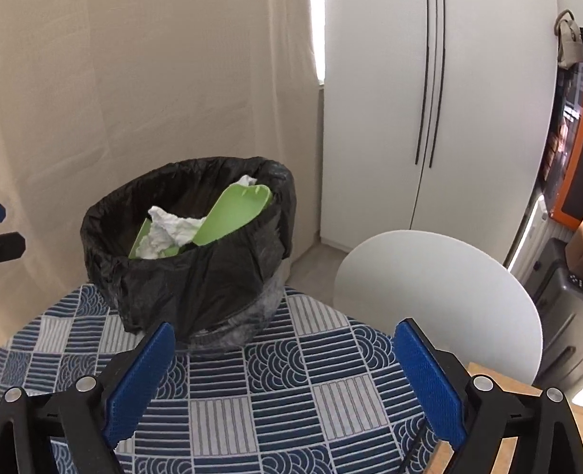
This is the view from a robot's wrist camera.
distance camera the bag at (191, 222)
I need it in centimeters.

31.6 cm.

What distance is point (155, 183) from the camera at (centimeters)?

39.8 cm.

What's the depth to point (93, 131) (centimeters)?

52.6 cm.

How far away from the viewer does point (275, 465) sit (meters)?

0.235 m.

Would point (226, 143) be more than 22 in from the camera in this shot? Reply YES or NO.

YES.

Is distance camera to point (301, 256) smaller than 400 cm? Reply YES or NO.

YES.

